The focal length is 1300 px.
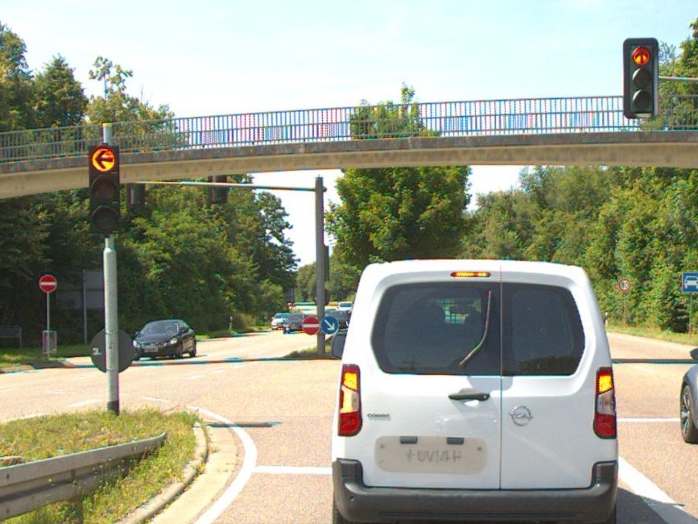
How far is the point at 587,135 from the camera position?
3673 centimetres

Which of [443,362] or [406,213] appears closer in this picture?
[443,362]

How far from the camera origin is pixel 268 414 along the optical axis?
19298 mm

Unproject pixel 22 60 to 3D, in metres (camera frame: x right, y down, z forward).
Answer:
(-19.08, -11.25, 79.04)

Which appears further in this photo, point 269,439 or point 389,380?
point 269,439

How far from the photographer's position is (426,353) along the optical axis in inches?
366

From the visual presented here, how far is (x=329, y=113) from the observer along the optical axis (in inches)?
1561

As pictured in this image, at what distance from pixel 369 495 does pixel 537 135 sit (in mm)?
30501

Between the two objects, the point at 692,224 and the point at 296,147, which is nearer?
the point at 296,147

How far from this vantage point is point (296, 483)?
11.5 metres

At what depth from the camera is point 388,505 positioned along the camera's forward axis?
7530mm

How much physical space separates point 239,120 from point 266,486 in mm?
29948

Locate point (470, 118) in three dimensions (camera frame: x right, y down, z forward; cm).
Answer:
(384, -434, 4111)

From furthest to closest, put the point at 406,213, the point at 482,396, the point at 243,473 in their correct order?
the point at 406,213 > the point at 243,473 > the point at 482,396

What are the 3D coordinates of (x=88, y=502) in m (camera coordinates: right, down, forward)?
(-1.83, 1.62, 9.34)

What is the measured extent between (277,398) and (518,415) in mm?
15760

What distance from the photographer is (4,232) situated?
63468 mm

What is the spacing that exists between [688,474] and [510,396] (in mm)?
5152

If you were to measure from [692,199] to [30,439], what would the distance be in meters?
48.8

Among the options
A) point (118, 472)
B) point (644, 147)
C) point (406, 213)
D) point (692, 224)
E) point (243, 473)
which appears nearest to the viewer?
point (118, 472)

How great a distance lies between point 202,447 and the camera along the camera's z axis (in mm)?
14194

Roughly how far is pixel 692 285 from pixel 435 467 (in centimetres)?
5030

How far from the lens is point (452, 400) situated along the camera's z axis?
747 centimetres
